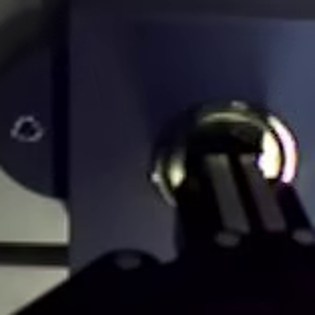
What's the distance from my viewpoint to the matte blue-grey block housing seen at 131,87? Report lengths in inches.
6.8 in
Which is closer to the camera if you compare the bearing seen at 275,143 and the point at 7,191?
the bearing seen at 275,143
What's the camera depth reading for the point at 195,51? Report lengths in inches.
6.7 in
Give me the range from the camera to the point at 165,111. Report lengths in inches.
7.0 in
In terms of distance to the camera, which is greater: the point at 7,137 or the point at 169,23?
the point at 7,137
